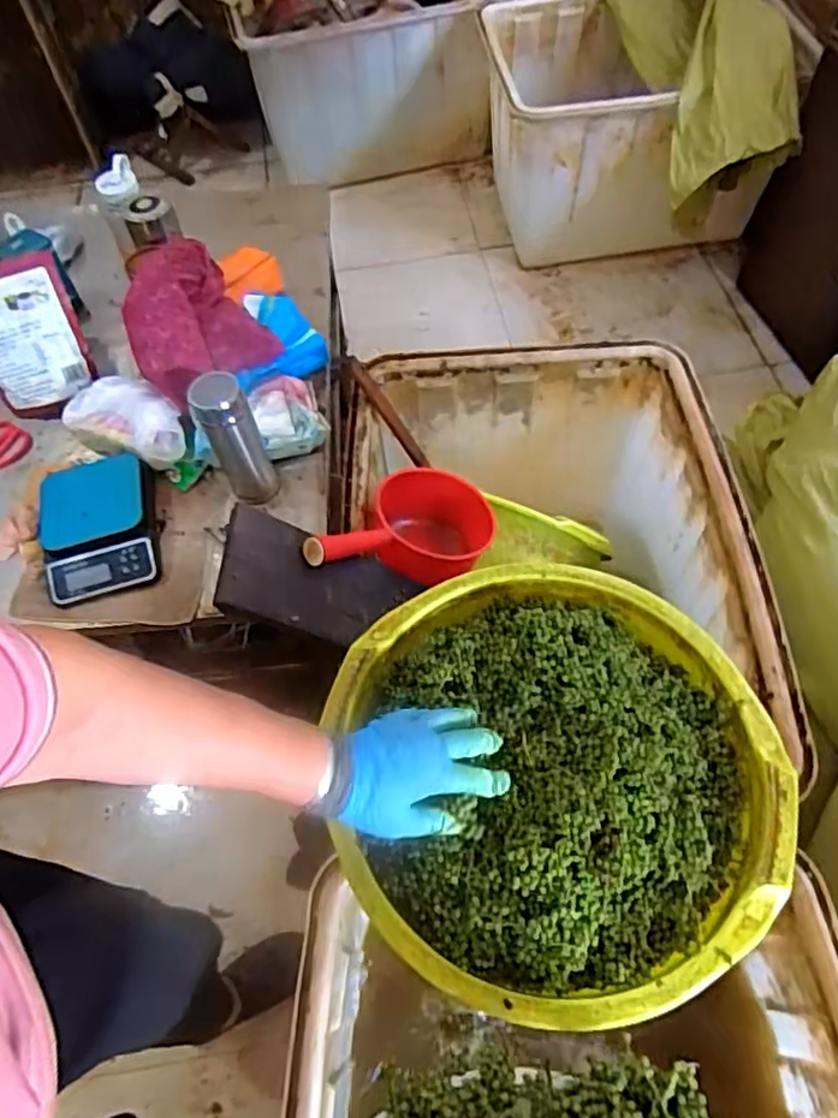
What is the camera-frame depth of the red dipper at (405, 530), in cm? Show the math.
Edge pixels: (311, 537), (475, 566)
Physical size across the view ≈ 23.2 cm
Size in pixels = √((475 − 311)² + (566 − 537)²) = 167 px
Focal length ≈ 690 px
Depth = focal length × physical size / size in pixels = 690 × 23.2 / 167 = 95.9 cm
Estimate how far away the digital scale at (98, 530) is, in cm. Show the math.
Edge pixels: (99, 458), (99, 598)
Physical size across the view ≈ 20.4 cm
Size in pixels = 598 − 458 = 140 px
Depth = focal length × physical size / size in pixels = 690 × 20.4 / 140 = 100.5 cm
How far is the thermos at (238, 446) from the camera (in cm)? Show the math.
Edge pixels: (202, 375), (266, 503)
Physical size across the view ≈ 20.4 cm
Size in pixels = √((266 − 202)² + (503 − 375)²) = 143 px
Depth = focal length × physical size / size in pixels = 690 × 20.4 / 143 = 98.4 cm
